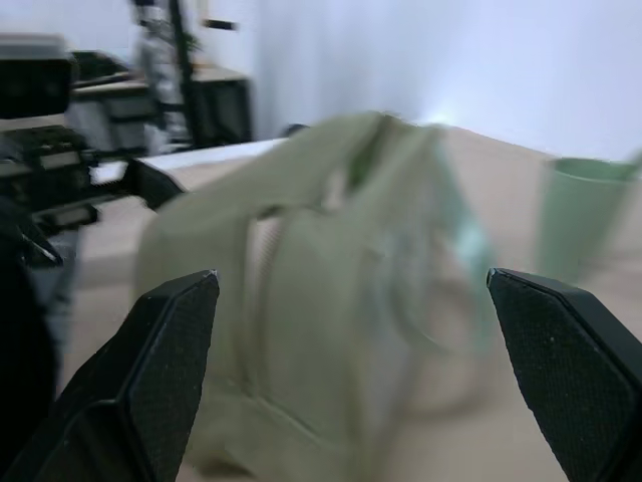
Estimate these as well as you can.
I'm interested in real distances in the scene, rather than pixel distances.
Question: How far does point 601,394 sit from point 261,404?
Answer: About 14 cm apart.

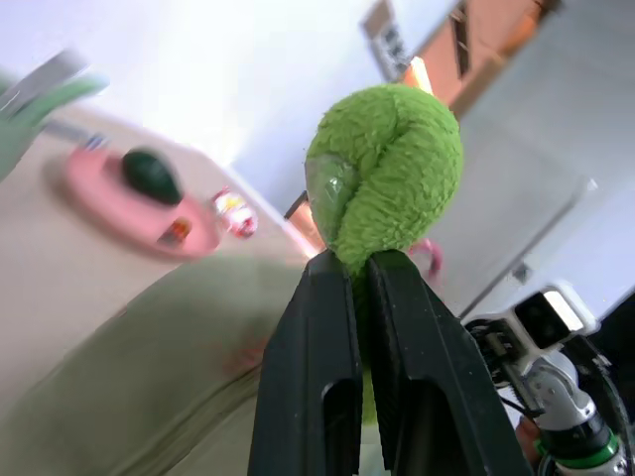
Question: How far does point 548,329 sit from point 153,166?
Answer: About 45 cm apart.

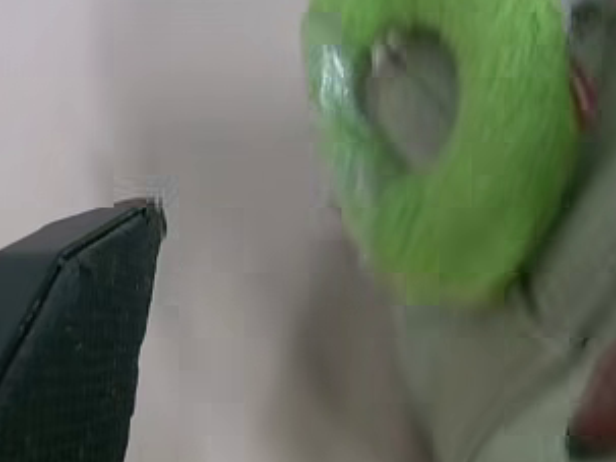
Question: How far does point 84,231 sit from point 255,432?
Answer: About 11 cm apart.

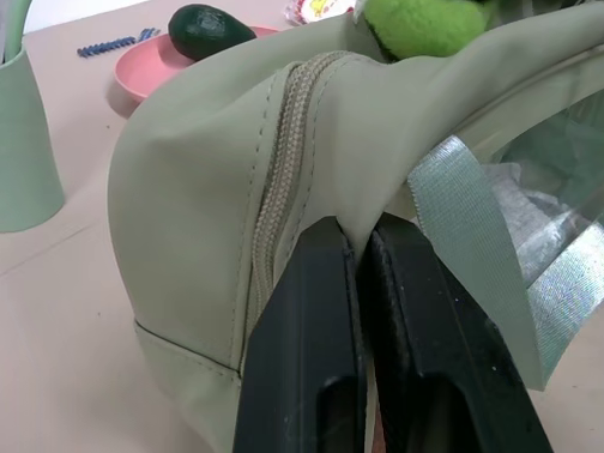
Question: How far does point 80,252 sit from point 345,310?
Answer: About 27 cm apart.

